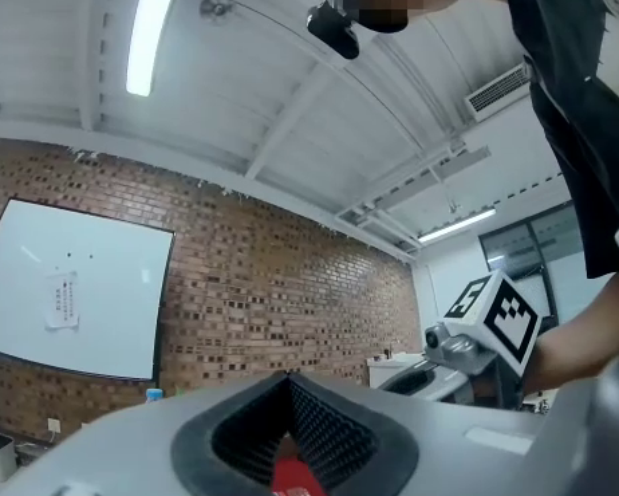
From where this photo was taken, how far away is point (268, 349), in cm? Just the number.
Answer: 155.5
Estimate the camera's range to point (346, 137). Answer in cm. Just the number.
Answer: 204.6
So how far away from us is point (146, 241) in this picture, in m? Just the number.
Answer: 1.018
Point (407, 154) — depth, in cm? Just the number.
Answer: 224.3
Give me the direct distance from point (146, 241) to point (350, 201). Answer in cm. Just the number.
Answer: 262.5
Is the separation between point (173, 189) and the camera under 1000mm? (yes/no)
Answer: No.
